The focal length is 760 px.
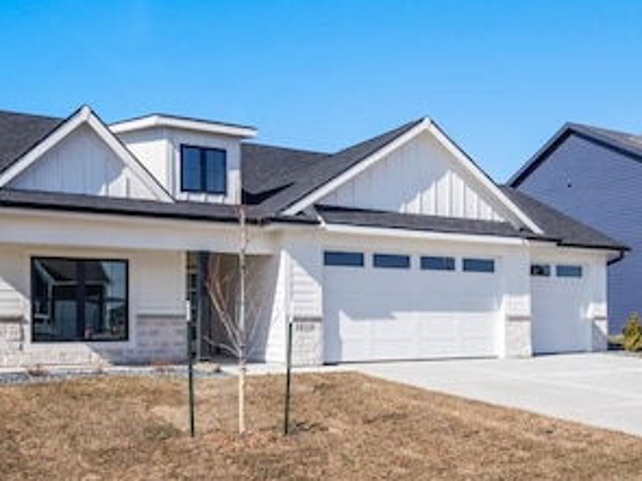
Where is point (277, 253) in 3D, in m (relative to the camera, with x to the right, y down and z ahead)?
(-0.96, 0.32, 17.58)

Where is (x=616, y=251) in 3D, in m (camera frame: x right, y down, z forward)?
(8.96, 0.31, 22.44)

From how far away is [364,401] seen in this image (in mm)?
11859

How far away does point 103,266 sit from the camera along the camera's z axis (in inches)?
680

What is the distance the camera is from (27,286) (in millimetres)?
16450

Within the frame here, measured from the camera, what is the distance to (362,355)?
17727 millimetres

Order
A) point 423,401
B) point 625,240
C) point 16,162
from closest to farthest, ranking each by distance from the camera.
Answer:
point 423,401 < point 16,162 < point 625,240

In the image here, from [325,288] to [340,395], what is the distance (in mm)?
5256

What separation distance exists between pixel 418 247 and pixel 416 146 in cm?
259

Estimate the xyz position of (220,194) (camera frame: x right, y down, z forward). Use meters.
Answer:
(-2.42, -1.08, 19.40)

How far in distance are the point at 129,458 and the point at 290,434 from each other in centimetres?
200

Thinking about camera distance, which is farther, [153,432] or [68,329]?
[68,329]

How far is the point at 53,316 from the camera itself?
16.6 metres

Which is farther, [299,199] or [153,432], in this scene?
[299,199]

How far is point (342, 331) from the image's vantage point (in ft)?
57.9

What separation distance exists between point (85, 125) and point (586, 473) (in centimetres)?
1350

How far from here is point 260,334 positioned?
18.5 metres

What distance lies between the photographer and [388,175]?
18.8 m

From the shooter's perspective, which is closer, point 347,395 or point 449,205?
point 347,395

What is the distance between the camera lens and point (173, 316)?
1775cm

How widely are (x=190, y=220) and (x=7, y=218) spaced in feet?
11.4

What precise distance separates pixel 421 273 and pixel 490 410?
7.89 metres

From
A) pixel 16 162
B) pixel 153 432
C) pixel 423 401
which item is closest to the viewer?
pixel 153 432
